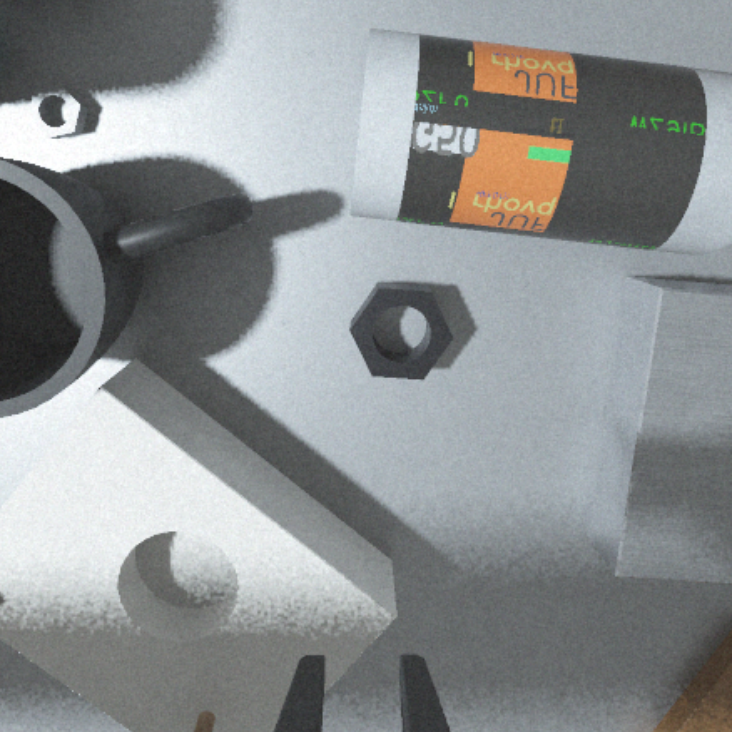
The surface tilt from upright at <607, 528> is 0°.
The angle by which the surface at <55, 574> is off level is 0°.
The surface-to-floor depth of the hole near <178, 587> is 2 cm.
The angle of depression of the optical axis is 76°.
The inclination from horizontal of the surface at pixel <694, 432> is 0°.
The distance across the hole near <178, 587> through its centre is 4 cm.
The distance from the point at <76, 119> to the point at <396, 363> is 14 cm.
